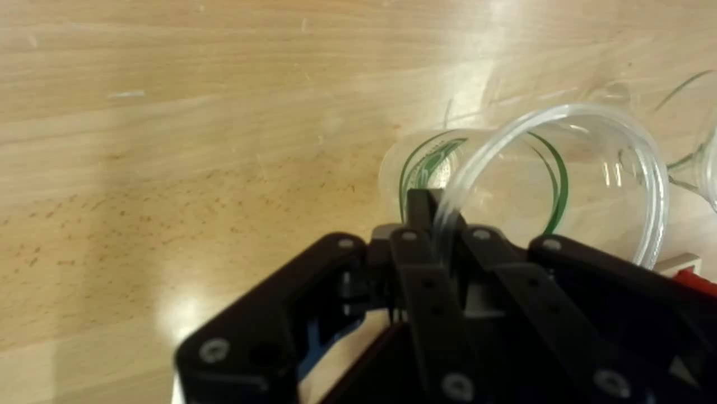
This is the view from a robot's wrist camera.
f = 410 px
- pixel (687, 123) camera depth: 14.4 in.
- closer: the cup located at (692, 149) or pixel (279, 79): Pixel (279, 79).
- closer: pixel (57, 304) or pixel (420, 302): Pixel (420, 302).
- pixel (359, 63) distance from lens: 10.2 in.
